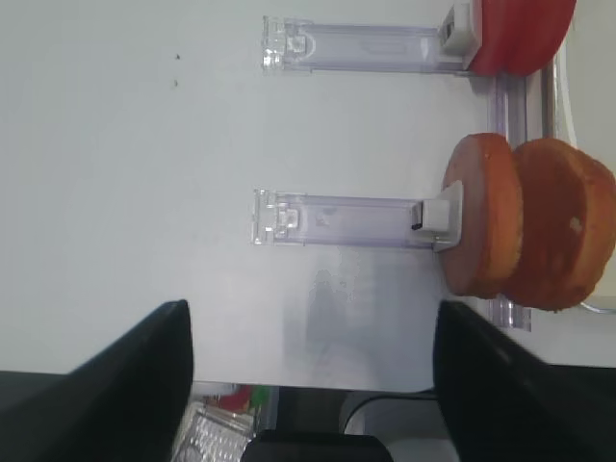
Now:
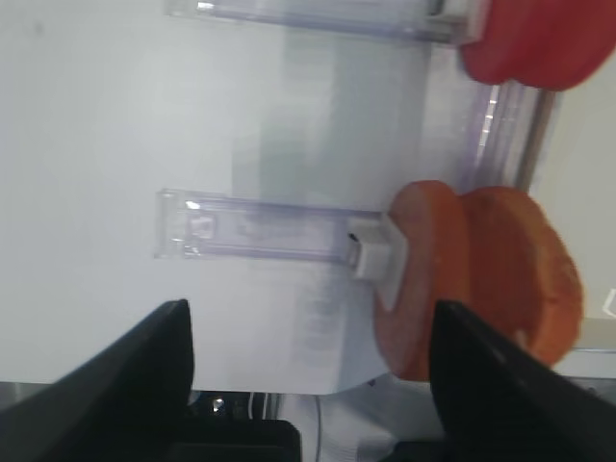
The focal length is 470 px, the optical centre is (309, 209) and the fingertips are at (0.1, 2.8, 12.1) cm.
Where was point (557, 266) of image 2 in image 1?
[586, 161]
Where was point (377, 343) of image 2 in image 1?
[445, 279]
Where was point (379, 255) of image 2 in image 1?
[440, 209]
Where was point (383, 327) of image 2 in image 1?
[451, 261]
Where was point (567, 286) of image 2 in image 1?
[599, 171]
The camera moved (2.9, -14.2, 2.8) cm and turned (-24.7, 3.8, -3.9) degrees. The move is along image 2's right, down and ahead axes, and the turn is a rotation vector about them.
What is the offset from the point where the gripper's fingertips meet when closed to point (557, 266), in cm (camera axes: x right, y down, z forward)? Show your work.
Match in image 1: (586, 161)
Lens distortion: small
Without the rotation = (586, 161) rotated by (24.7, -3.8, 3.9) degrees = (590, -40)
Shift in y = -40 - 266 = -306 px
Pixels from centre = -40 - 209 = -249 px
Depth = (focal length × move down - pixels from centre × move ahead) / shift = (470 × (-14.2) - (-249) × 2.8) / (-306) = (-6674 - (-697.2)) / (-306) = -5976.8 / (-306) = 19.5 cm
Right of the camera = (x - centre x) × depth / focal length = (557 - 309) × 19.5 / 470 = 10.3 cm
Down from the camera = (y - centre y) × depth / focal length = (266 - 209) × 19.5 / 470 = 2.4 cm
Offset = (right, down, depth) - fingertips = (10.3, 2.4, 19.5) - (0.1, 2.8, 12.1) = (10.2, -0.4, 7.4) cm
Between the fingers? no
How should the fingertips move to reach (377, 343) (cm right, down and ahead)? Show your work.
Match in image 1: (445, 279)
Lens distortion: small
Without the rotation = (445, 279) rotated by (24.7, -3.8, 3.9) degrees = (416, 81)
Shift in y = 81 - 343 = -262 px
Pixels from centre = 81 - 209 = -128 px
Depth = (focal length × move down - pixels from centre × move ahead) / shift = (470 × (-14.2) - (-128) × 2.8) / (-262) = (-6674 - (-358.4)) / (-262) = -6315.6 / (-262) = 24.1 cm
Right of the camera = (x - centre x) × depth / focal length = (377 - 309) × 24.1 / 470 = 3.5 cm
Down from the camera = (y - centre y) × depth / focal length = (343 - 209) × 24.1 / 470 = 6.9 cm
Offset = (right, down, depth) - fingertips = (3.5, 6.9, 24.1) - (0.1, 2.8, 12.1) = (3.4, 4.1, 12.0) cm
Between the fingers? no
